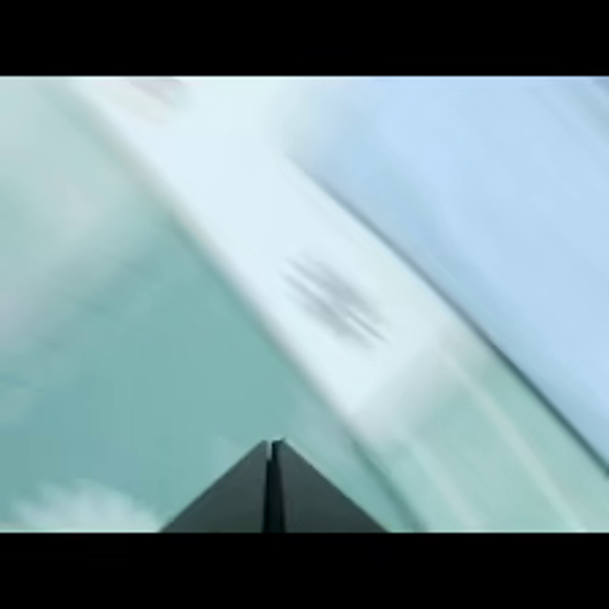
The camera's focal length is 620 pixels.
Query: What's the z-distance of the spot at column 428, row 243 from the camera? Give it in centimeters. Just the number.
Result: 39.0
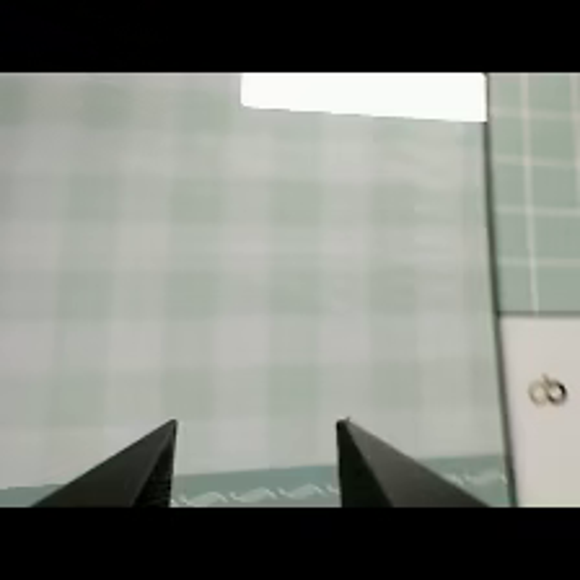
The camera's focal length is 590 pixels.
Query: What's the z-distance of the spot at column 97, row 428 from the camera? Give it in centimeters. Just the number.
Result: 42.5
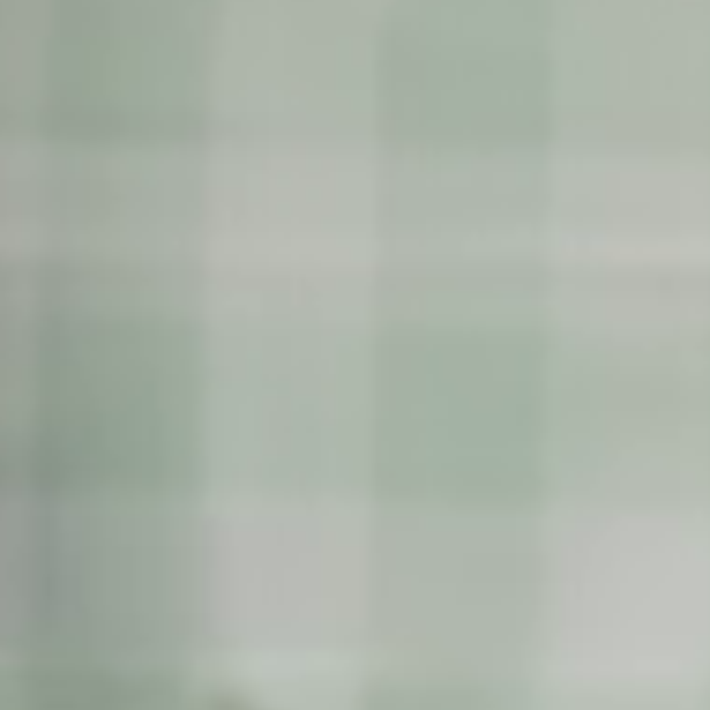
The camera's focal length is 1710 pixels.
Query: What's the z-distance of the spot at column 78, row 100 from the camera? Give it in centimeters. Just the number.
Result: 40.1
